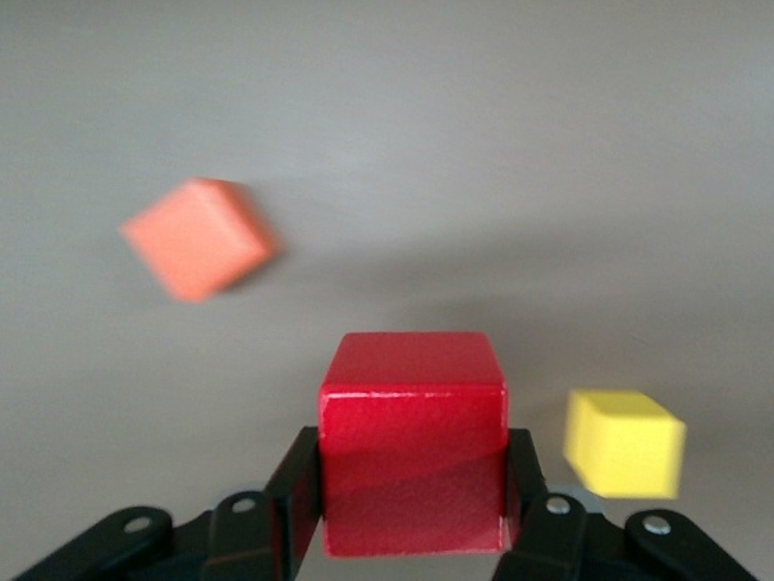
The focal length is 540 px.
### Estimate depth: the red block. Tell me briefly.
Looks like 145 mm.

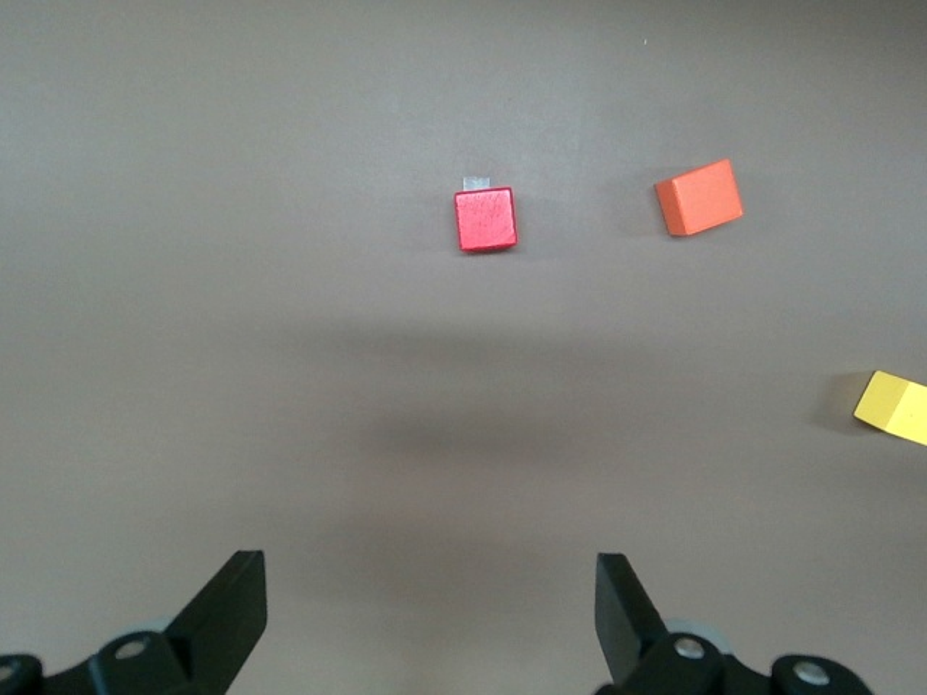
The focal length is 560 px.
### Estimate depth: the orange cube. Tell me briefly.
Looks like 467 mm.

